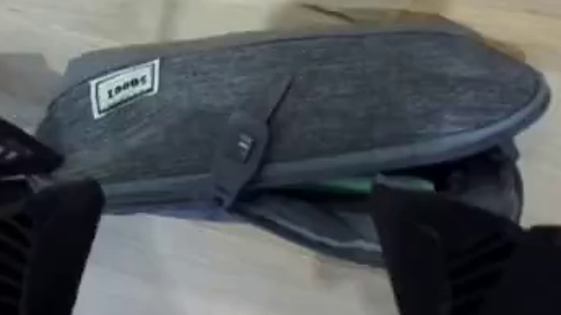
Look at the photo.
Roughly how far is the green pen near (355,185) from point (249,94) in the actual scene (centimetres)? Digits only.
6.1

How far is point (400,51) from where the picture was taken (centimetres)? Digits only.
26.2

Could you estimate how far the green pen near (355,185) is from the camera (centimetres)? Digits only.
26.5

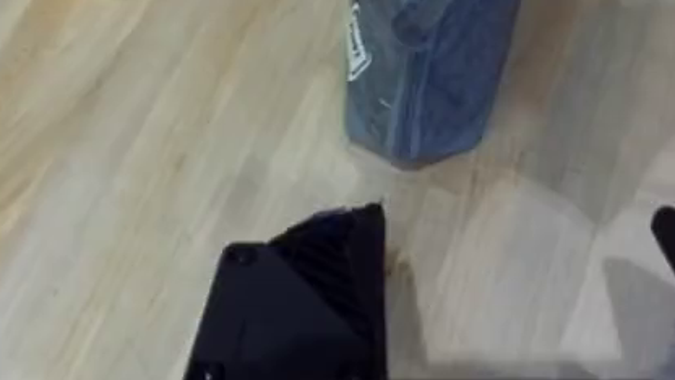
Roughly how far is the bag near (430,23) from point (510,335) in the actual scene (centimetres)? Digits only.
15.4

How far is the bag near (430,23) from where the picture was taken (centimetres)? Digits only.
25.4

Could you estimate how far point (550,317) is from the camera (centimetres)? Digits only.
28.3

